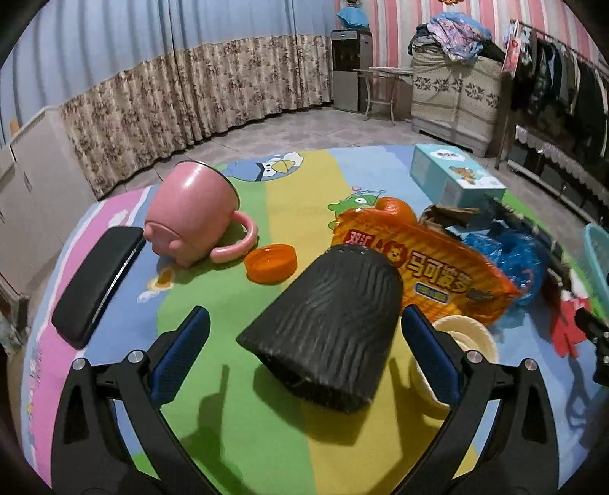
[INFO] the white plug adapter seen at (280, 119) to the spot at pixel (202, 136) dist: no white plug adapter visible
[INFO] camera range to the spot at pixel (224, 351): 5.4 inches
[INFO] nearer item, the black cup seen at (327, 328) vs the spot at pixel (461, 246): the black cup seen at (327, 328)
